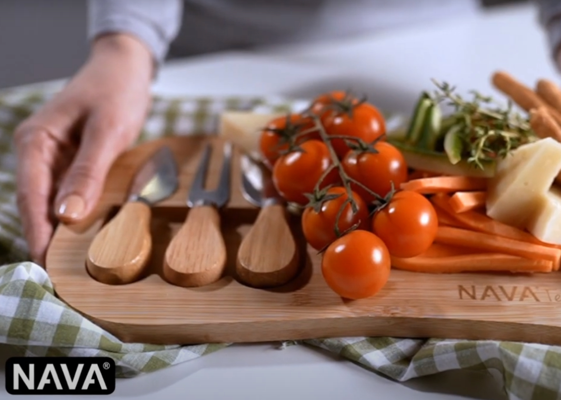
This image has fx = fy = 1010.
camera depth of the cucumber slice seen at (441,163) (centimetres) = 50
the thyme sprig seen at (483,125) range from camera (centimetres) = 50
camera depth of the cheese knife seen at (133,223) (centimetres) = 49
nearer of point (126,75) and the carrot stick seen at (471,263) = carrot stick seen at (471,263)
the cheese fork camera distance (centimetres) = 49
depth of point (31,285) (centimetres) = 45
